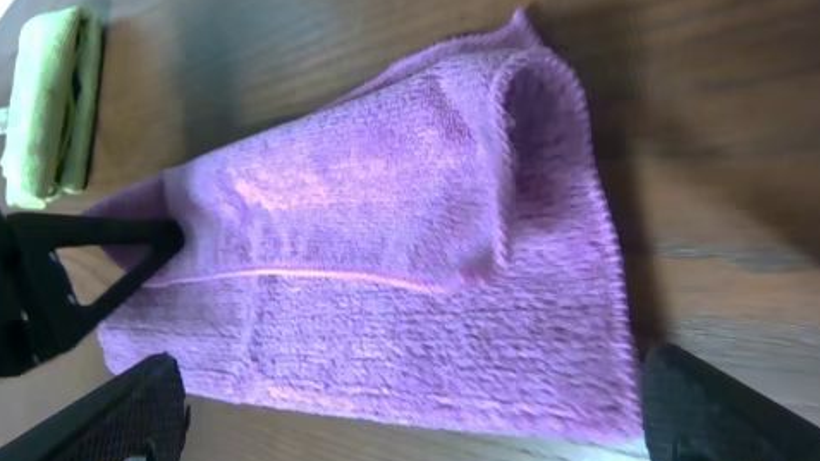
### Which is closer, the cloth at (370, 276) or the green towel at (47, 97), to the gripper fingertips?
cloth

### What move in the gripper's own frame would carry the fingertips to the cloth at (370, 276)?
11 mm left, 39 mm down, 94 mm forward

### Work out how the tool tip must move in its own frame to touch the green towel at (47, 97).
266 mm left, 39 mm down, 330 mm forward

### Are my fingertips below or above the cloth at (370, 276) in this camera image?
below

